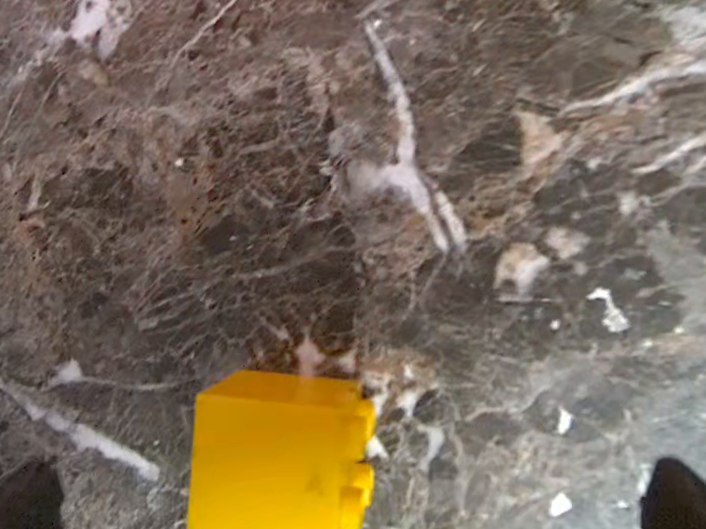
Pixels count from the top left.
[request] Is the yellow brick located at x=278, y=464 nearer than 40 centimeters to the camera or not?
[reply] Yes
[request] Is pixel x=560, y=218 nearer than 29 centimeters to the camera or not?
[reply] Yes
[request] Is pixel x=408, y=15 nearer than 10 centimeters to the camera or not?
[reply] No
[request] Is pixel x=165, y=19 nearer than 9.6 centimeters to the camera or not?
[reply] No
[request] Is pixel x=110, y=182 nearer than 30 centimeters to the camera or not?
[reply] Yes
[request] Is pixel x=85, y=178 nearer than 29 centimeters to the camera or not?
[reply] Yes
